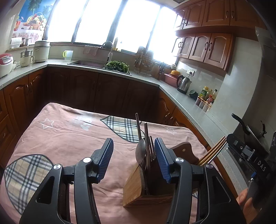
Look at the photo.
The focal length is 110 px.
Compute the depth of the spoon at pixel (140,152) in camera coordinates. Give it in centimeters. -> 14.2 cm
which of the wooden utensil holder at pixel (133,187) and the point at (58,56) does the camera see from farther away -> The point at (58,56)
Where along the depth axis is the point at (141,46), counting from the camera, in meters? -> 1.374 m
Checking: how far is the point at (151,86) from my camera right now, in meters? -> 1.229 m
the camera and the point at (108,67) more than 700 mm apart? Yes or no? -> Yes
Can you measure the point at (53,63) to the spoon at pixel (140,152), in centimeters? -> 144.8 cm
